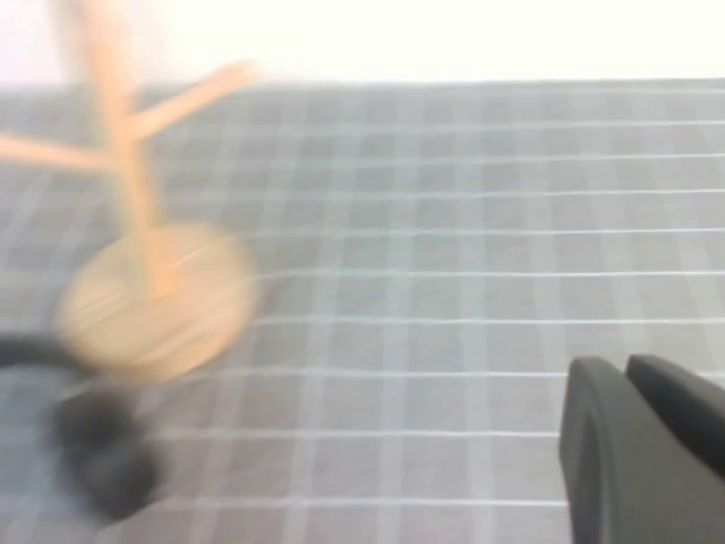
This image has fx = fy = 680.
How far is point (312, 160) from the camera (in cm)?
55.2
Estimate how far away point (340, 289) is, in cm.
46.2
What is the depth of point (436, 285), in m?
0.461
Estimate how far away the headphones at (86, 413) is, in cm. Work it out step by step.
Actual size ≈ 3.9 cm
Opposite edges: (52, 435), (118, 394)
Apparent size = √((118 − 52)² + (435 − 394)²) = 78 px
Depth = focal length × actual size ÷ apparent size = 680 × 3.9 ÷ 78 = 34.0 cm
